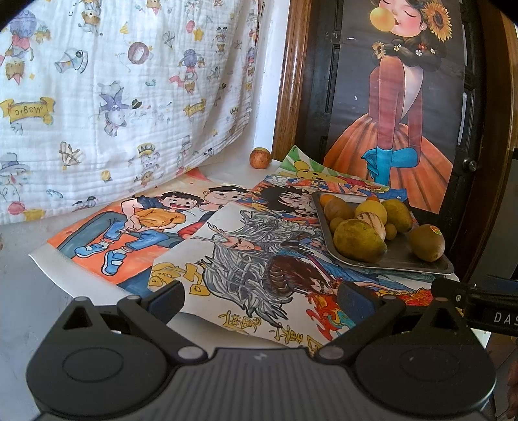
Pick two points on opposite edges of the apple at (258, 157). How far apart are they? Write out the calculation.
Physical size ≈ 6.7 cm
Edges: (249, 156), (271, 160)
Size in the image = √((271 − 249)² + (160 − 156)²) = 22 px
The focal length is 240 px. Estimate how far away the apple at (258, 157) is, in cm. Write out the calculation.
Distance = focal length × physical size ÷ size in the image = 240 × 6.7 ÷ 22 = 73.1 cm
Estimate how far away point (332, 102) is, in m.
0.874
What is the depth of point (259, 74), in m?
0.693
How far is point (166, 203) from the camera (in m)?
0.380
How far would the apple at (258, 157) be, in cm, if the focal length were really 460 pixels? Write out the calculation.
Distance = focal length × physical size ÷ size in the image = 460 × 6.7 ÷ 22 = 140.1 cm
